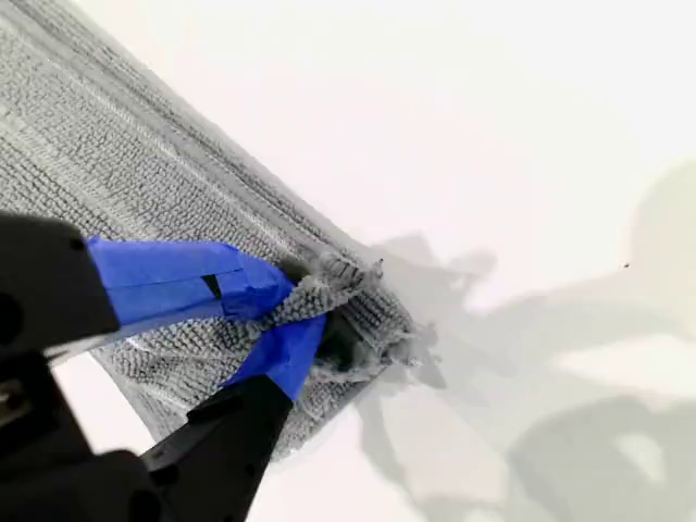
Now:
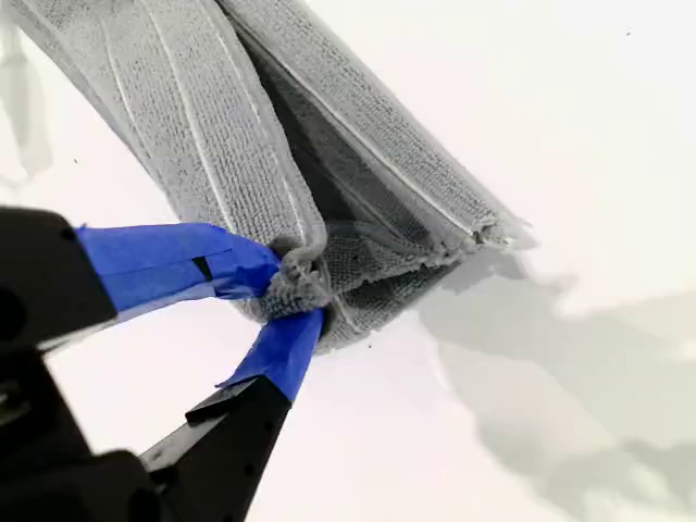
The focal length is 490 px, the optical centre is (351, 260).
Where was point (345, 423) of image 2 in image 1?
out of view
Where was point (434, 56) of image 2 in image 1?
[400, 210]
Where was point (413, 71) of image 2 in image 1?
[376, 224]
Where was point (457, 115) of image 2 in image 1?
[428, 277]
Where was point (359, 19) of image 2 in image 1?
[310, 161]
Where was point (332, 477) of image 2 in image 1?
out of view
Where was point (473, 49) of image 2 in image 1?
[446, 208]
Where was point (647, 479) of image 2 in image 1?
out of view
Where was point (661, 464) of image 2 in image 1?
out of view
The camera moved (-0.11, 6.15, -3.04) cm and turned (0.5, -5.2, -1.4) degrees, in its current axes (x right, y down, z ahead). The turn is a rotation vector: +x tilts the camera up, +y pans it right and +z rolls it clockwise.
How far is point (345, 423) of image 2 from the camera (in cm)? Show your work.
Same point in image 1: out of view, so can't triangulate
Depth by eye ≈ 22.0 cm
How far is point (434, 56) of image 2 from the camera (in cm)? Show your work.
Same point in image 1: (400, 210)
Lens distortion: small
With the camera's turn undone = (400, 210) rotated by (-0.5, 5.2, 1.4) degrees = (447, 215)
Parallax in y = 215 - 56 = 159 px
Pixels from centre = 215 - 260 = -45 px
Depth = (focal length × move down - pixels from centre × move ahead) / parallax = (490 × 6.15 - (-45) × (-3.04)) / 159 = (3013.5 - 136.8) / 159 = 2876.7 / 159 = 18.1 cm
